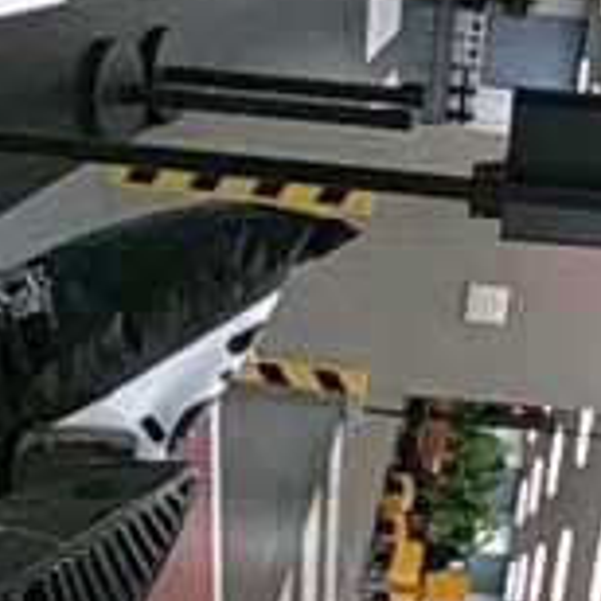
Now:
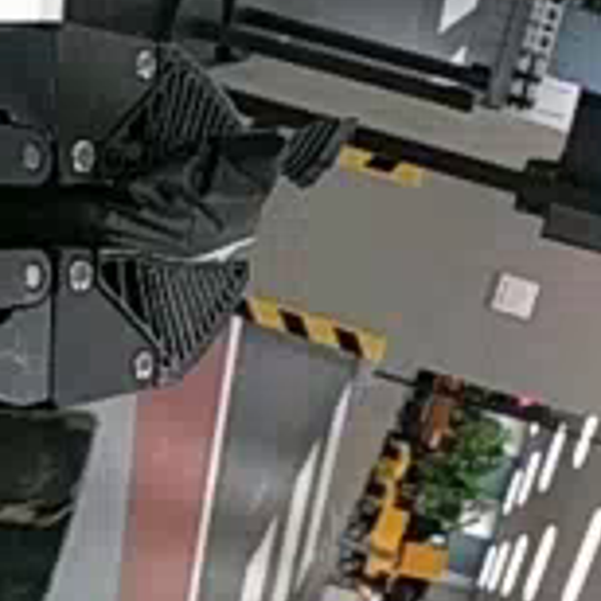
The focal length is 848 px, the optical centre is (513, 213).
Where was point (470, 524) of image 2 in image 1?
[485, 543]
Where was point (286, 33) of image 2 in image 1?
[212, 84]
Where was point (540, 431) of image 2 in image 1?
[538, 436]
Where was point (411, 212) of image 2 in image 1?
[371, 240]
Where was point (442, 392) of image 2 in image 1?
[435, 416]
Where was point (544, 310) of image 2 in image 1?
[517, 313]
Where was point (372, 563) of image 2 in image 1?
out of view
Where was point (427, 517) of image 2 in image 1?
[442, 544]
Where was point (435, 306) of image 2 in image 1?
[410, 329]
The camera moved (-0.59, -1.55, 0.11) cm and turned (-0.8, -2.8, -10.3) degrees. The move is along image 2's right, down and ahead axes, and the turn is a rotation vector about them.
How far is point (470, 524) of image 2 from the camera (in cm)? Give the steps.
In image 1: (485, 543)
Lens distortion: small
With the camera's turn undone = (485, 543) rotated by (0.8, 2.8, 10.3) degrees = (469, 522)
Shift in y = 522 - 524 = -2 px, too small to triangulate
Depth by eye ≈ 931.6 cm
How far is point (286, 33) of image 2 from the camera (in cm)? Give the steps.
In image 1: (212, 84)
Lens distortion: small
With the camera's turn undone = (212, 84) rotated by (0.8, 2.8, 10.3) degrees = (285, 27)
Shift in y = 27 - 33 = -6 px, too small to triangulate
Depth by eye ≈ 265.7 cm
